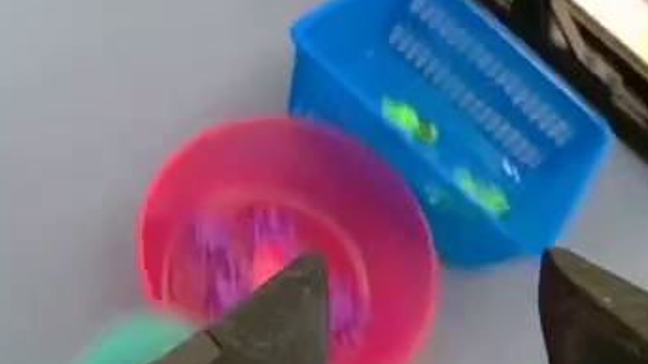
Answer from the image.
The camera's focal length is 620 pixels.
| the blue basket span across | 15.4 centimeters |
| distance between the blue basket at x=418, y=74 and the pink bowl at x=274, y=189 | 13.1 centimeters |
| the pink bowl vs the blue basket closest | the pink bowl |
